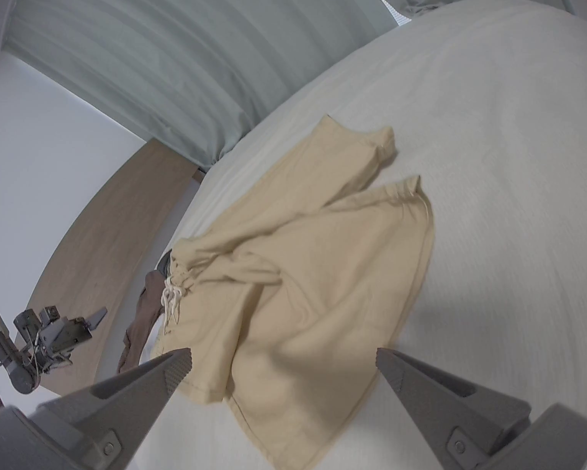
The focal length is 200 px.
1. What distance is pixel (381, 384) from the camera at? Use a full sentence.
The depth of pixel (381, 384) is 9.3 cm.
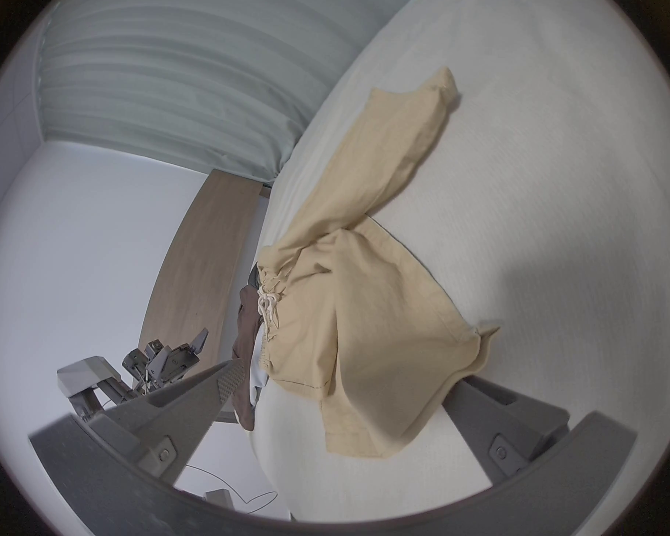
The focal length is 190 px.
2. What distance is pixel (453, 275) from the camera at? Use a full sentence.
The depth of pixel (453, 275) is 11.1 cm.
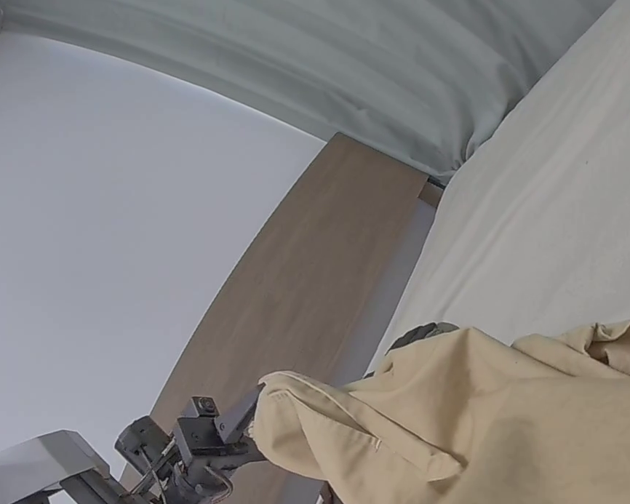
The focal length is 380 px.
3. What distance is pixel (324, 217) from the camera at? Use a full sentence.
The depth of pixel (324, 217) is 129.4 cm.
